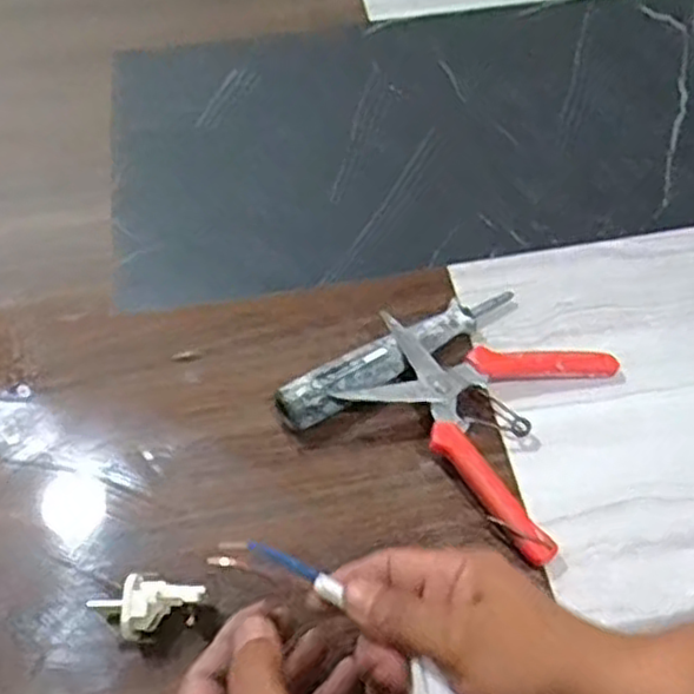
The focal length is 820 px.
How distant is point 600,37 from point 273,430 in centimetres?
46.3

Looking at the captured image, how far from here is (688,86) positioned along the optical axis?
2.152 feet

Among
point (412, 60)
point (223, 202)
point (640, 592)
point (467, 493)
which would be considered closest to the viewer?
point (640, 592)

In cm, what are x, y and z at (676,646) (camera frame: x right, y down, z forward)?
(13.4, 12.2, 32.4)

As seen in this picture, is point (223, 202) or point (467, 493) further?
point (223, 202)

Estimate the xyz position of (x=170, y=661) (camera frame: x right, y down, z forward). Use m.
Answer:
(-0.089, 0.158, 0.413)

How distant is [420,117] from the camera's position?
65.2 cm

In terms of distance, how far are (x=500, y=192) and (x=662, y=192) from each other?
0.120 m

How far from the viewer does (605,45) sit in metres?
0.694

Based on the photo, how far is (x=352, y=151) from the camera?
2.096ft

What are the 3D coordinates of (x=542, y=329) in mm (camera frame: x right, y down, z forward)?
(127, -12, 524)

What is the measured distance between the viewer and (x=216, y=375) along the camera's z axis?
20.33 inches

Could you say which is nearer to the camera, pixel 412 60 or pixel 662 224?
pixel 662 224

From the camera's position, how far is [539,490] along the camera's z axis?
1.488ft

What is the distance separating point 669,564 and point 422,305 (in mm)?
223

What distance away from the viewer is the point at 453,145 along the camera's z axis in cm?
63.8

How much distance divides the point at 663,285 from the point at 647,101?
0.204 m

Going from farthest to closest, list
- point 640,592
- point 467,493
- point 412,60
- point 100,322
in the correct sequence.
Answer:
1. point 412,60
2. point 100,322
3. point 467,493
4. point 640,592

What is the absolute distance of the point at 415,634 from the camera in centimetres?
33.4

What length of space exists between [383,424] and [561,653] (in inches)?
7.78

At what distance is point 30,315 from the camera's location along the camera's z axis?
55.9 centimetres

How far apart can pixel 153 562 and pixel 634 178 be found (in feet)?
1.425
